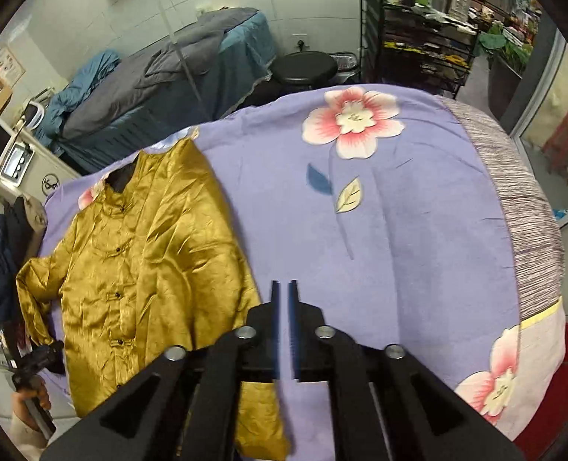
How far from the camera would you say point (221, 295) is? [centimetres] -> ~26cm
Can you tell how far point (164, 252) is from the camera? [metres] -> ~0.28m
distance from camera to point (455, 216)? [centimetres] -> ~22cm
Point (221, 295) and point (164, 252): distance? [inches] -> ~4in
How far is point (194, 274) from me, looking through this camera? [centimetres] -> ~27cm
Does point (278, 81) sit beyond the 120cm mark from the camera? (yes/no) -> no
